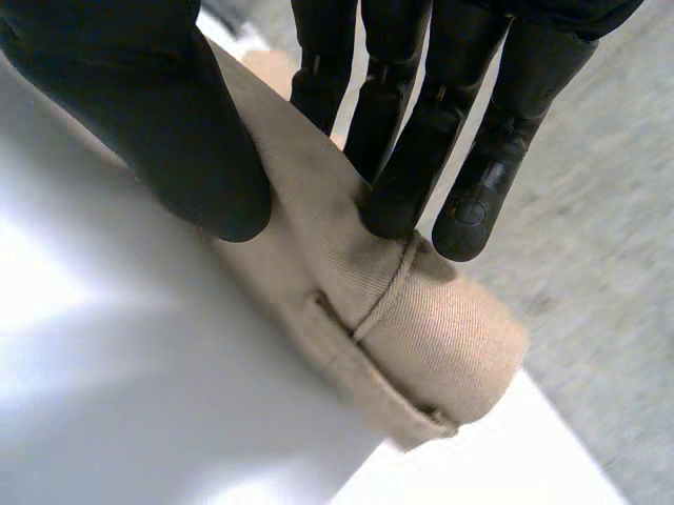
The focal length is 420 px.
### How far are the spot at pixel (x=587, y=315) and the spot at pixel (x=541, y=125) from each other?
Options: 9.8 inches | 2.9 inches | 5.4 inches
9.8 inches

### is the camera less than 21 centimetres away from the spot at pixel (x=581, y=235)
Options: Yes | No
No

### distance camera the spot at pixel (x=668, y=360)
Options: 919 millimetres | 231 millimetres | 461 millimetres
461 millimetres

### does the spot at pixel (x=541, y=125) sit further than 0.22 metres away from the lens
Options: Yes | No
Yes

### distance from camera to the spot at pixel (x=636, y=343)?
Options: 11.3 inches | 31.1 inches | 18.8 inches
18.8 inches

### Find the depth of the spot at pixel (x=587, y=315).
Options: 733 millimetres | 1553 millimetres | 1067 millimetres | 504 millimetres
504 millimetres

